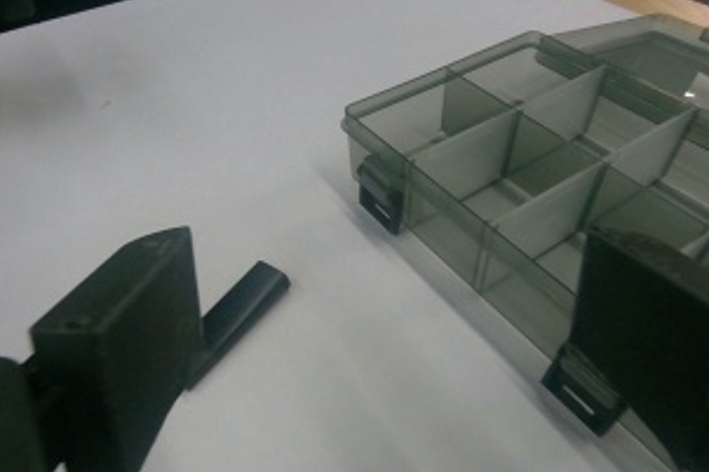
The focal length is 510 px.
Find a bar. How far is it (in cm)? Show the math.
Position in the image: (242, 304)
Edge pixels: (212, 310), (241, 337)
Size in the image = √((241 − 212)² + (337 − 310)²) = 40 px
Physical size ≈ 1.7 cm
Depth = focal length × physical size / size in the image = 510 × 1.7 / 40 = 21.7 cm
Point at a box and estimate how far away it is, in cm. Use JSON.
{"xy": [454, 238], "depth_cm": 20.7}
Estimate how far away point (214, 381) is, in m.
0.20
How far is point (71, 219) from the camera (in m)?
0.26
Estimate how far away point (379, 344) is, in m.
0.20
